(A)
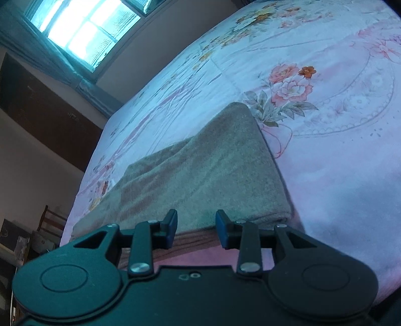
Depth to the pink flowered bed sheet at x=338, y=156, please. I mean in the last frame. approx. 0.142 m
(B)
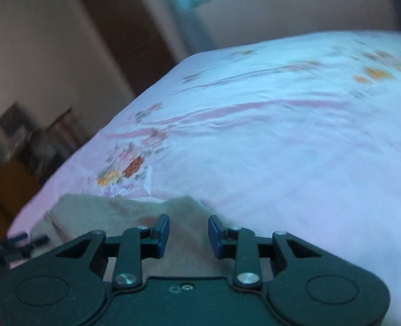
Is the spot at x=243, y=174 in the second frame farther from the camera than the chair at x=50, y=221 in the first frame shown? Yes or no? no
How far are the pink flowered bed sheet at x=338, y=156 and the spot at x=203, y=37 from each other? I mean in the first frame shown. approx. 1.137 m
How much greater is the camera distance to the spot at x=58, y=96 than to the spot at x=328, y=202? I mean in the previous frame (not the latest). approx. 1.390 m
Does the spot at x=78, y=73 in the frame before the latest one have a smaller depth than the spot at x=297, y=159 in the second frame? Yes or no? no
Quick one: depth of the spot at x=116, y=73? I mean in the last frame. approx. 2.143 m
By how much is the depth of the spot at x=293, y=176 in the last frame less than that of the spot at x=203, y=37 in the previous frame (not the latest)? 0.721 m
